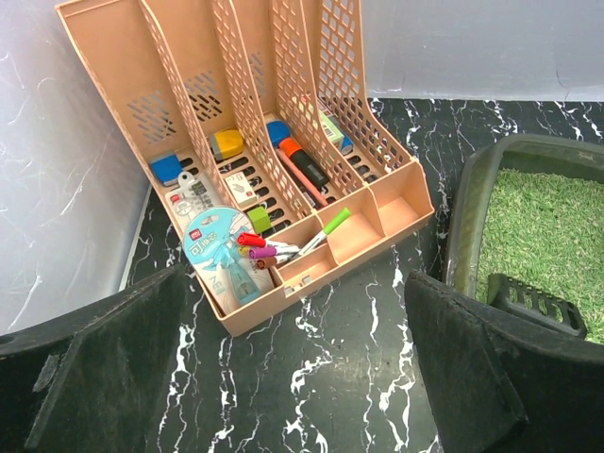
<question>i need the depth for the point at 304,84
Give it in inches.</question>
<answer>20.1 in</answer>
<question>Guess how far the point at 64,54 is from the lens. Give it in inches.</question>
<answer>16.0 in</answer>
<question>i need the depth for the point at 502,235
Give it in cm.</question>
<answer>52.7 cm</answer>
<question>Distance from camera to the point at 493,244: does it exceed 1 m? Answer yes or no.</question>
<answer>no</answer>
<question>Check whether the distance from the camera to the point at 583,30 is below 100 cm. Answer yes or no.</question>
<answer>yes</answer>
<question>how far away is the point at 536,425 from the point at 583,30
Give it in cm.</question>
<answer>75.1 cm</answer>
